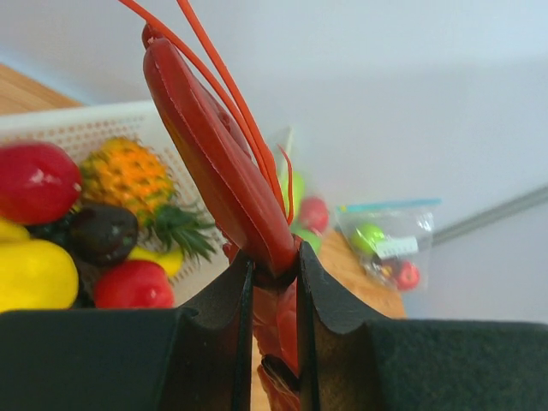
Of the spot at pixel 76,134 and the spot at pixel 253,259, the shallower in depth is the spot at pixel 253,259.
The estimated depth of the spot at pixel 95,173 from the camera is 355 mm.
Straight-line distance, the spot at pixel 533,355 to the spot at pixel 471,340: 5 mm.
